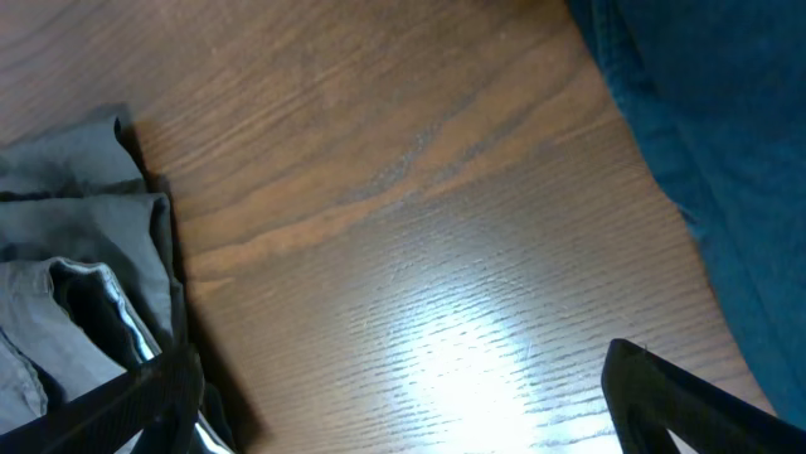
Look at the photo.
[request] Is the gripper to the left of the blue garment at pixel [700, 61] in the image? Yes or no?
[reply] Yes.
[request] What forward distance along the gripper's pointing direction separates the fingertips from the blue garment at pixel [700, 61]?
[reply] 4.4 in.
